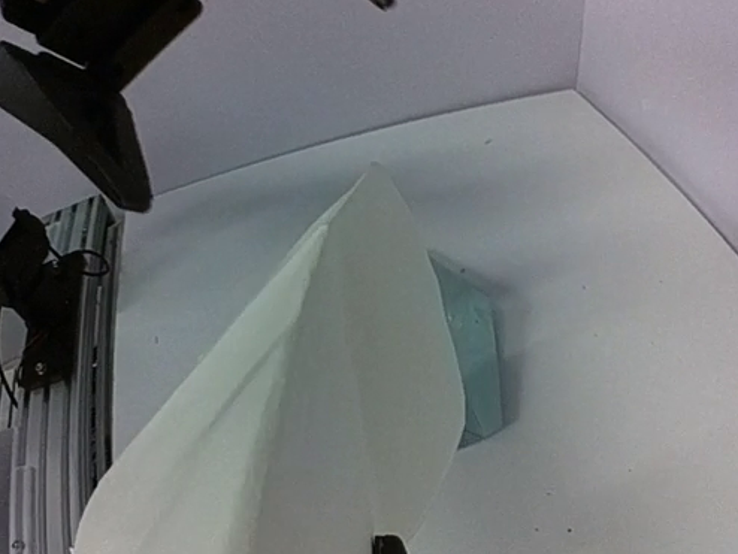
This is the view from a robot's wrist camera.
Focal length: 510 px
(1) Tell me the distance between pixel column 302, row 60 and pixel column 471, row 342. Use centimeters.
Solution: Around 41.4 centimeters.
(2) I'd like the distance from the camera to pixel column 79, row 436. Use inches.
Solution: Around 17.3 inches.
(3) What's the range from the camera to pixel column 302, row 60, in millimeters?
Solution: Around 616 millimeters.
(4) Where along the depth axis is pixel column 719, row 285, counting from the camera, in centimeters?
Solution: Around 46.8 centimeters.
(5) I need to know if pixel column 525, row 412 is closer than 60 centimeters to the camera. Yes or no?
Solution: Yes.
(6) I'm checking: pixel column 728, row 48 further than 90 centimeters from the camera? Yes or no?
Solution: No.
